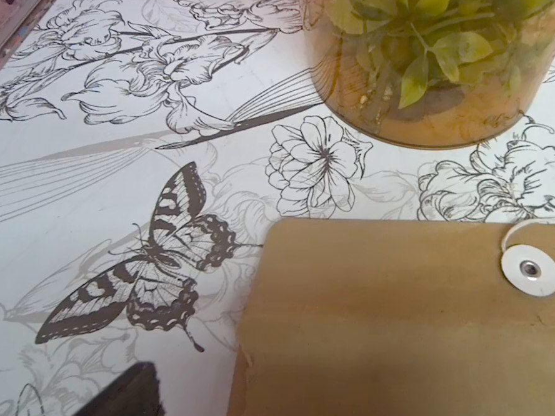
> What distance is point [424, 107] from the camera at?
181 mm
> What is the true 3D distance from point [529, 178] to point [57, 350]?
214 mm
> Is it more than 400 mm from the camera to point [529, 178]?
no
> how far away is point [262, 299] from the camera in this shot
183 mm
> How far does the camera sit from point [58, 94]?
271 mm
